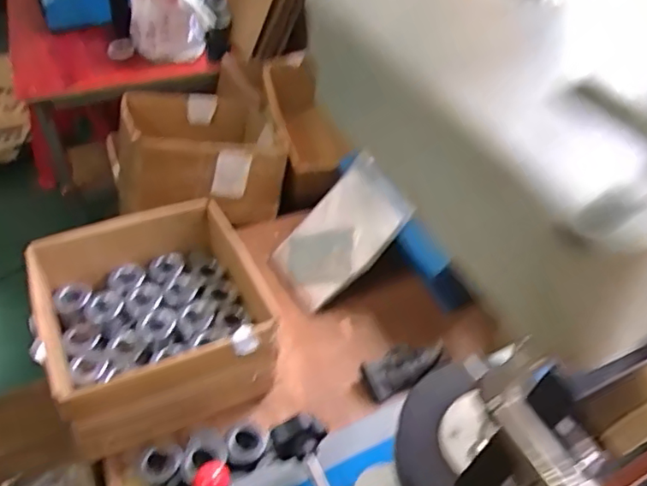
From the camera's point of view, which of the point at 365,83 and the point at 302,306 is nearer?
the point at 365,83

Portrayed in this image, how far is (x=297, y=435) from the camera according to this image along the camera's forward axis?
0.59 meters

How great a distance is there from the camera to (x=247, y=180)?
1.18m

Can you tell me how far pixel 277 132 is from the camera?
1245mm

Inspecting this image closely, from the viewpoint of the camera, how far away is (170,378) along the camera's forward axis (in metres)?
0.77

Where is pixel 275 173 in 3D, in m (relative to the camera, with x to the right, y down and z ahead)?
(-0.104, -0.150, 1.204)

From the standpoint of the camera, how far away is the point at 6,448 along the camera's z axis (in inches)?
37.22

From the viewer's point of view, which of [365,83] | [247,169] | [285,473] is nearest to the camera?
[365,83]

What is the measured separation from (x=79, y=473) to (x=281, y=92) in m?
0.94

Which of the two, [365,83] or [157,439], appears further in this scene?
[157,439]

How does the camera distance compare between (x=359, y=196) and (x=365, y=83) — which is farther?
(x=359, y=196)

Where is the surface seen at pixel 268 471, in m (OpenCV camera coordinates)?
(-0.061, 0.253, 0.618)

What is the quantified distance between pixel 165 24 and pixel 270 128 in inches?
24.54

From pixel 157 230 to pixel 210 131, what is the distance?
1.660 ft

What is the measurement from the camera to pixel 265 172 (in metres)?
1.20

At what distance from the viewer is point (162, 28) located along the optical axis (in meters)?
1.65

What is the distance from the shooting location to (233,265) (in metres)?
0.99

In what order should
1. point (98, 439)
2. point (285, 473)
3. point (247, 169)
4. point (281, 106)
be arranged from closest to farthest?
1. point (285, 473)
2. point (98, 439)
3. point (247, 169)
4. point (281, 106)

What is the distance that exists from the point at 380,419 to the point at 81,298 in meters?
0.57

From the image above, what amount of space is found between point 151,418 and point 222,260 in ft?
0.99

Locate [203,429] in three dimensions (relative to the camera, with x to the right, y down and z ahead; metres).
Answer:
(-0.190, 0.293, 0.880)

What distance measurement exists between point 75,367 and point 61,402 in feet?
0.65

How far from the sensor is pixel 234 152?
1147 millimetres
